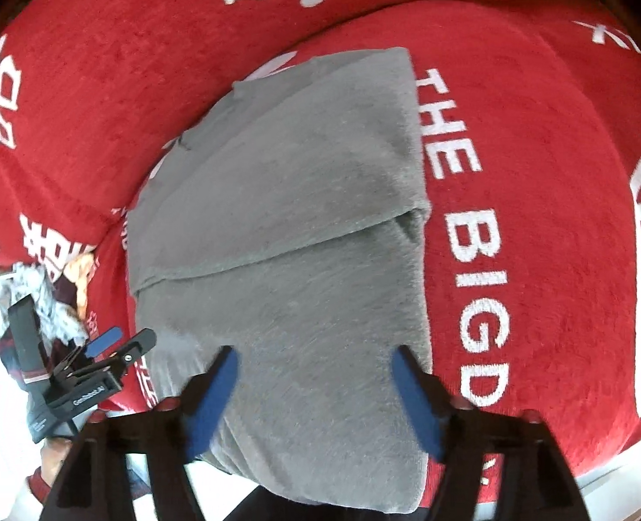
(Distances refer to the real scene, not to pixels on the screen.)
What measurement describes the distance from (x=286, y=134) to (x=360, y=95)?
69 mm

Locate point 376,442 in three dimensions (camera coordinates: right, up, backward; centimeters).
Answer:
(4.3, -13.4, -16.1)

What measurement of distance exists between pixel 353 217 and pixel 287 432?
7.18 inches

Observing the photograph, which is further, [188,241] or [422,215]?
[188,241]

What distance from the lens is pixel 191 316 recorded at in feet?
0.831

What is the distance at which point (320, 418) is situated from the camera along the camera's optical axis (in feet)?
0.593

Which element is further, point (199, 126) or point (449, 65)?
point (199, 126)

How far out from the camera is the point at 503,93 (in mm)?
134

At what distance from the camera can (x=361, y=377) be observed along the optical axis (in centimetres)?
16.6

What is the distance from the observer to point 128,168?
0.343m

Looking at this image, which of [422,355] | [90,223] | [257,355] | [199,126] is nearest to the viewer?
[422,355]

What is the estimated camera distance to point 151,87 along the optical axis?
21.6cm

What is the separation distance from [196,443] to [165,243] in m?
0.286

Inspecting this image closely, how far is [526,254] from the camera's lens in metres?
0.127

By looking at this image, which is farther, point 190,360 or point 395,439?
point 190,360

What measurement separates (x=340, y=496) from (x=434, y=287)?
0.702ft

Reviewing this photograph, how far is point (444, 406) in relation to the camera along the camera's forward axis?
6.7 centimetres

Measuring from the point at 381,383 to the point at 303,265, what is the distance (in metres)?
0.096

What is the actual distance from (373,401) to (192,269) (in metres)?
0.209

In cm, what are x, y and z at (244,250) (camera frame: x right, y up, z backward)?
(-6.3, 0.9, -21.4)

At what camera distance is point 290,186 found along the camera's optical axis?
7.63 inches

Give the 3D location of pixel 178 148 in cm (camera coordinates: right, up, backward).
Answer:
(-19.4, 15.9, -31.0)

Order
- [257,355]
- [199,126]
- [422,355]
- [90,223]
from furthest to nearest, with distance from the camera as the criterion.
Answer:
[90,223]
[199,126]
[257,355]
[422,355]
